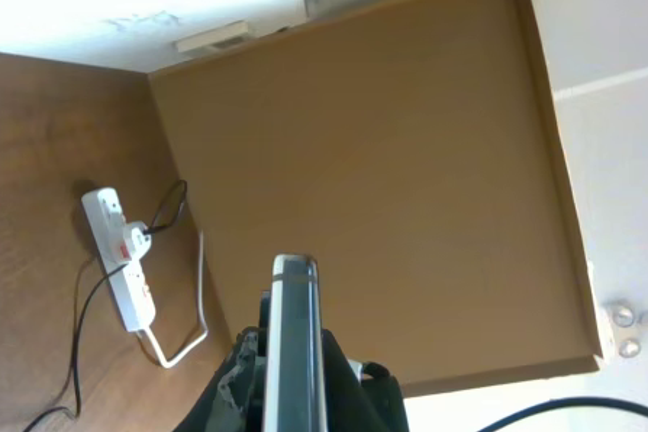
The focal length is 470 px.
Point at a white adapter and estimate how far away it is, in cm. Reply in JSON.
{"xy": [122, 241], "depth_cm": 63.2}
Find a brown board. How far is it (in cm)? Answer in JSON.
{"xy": [363, 132], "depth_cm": 96.7}
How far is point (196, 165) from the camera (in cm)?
102.6
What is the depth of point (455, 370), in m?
1.03
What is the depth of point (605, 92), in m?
2.42
